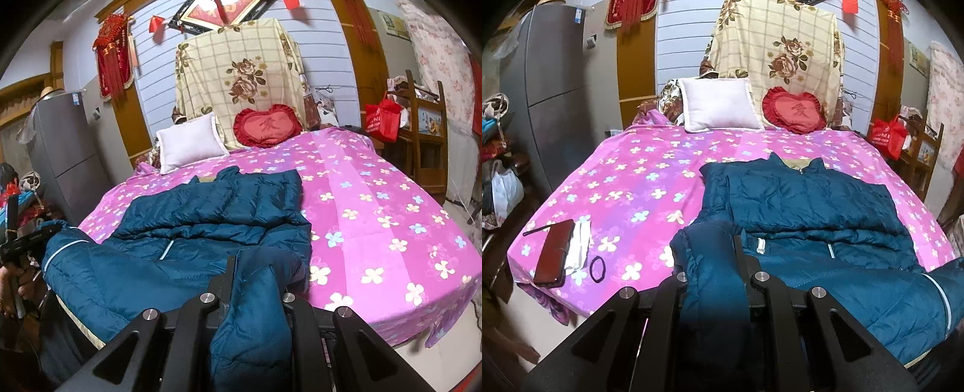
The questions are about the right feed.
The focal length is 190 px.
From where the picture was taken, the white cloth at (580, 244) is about 0.28 meters away.
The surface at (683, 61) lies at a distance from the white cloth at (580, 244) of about 1.30 meters.
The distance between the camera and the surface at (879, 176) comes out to 0.59 meters.
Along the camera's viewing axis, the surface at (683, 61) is 1.05 meters out.
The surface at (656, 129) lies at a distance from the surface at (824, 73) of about 1.15 meters.
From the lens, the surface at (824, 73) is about 0.91 meters away.
